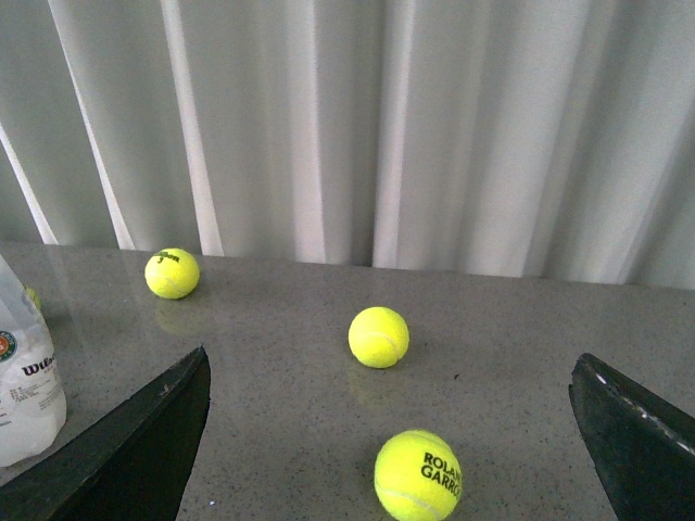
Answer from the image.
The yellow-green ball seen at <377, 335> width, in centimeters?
6.5 centimeters
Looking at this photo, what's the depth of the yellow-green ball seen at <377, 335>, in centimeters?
45.2 centimeters
